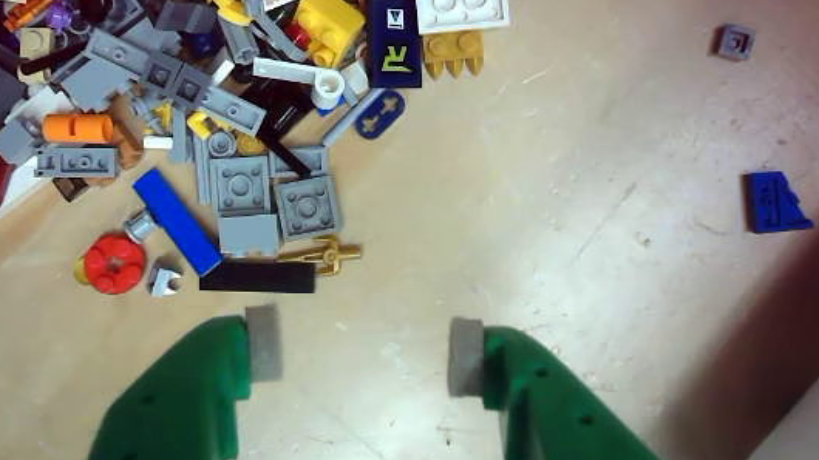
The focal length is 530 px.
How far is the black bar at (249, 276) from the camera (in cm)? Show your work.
True size ≈ 2.9 cm
Opposite edges: (206, 275), (314, 278)
Apparent size = √((314 − 206)² + (278 − 275)²) = 108 px
Distance from the camera = focal length × true size / apparent size = 530 × 2.9 / 108 = 14.2 cm
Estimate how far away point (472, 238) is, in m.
0.149
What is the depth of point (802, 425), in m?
0.124
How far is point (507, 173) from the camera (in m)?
0.149
